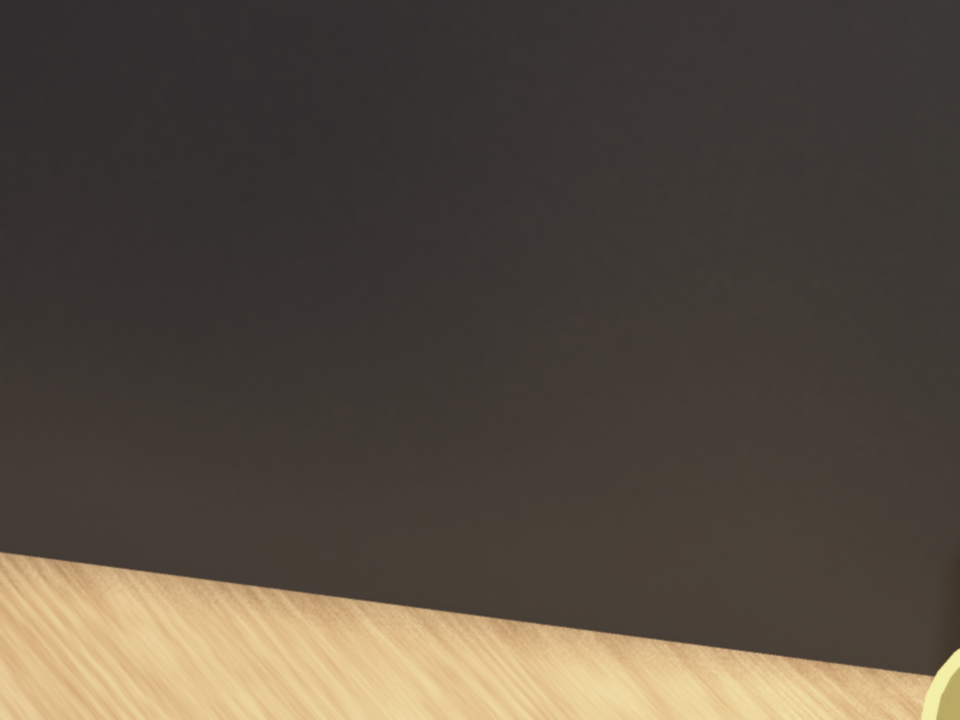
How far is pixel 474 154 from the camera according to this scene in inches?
36.81

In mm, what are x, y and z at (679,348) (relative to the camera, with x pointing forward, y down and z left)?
(956, -3, -48)

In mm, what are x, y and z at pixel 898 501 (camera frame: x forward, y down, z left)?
(970, 35, -103)

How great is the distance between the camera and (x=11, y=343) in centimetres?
99.8

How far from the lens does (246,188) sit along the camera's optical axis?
95.5 centimetres

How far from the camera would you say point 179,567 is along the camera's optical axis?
40.59 inches

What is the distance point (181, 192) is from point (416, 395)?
7.9 cm

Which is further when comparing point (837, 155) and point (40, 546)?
point (40, 546)

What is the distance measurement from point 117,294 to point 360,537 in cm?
9.1

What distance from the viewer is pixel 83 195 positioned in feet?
3.17

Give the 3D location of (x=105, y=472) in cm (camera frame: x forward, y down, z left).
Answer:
(101.7, 2.9, 9.7)

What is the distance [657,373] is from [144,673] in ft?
0.51

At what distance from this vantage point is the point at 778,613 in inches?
39.31

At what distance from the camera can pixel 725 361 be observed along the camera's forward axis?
95.6 cm

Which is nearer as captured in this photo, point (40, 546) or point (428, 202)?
point (428, 202)

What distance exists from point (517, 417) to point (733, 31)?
0.13m

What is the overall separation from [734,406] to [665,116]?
8.4 cm

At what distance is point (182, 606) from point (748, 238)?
0.627 feet

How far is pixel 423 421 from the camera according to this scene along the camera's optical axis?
986mm

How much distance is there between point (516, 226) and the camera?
94.5cm
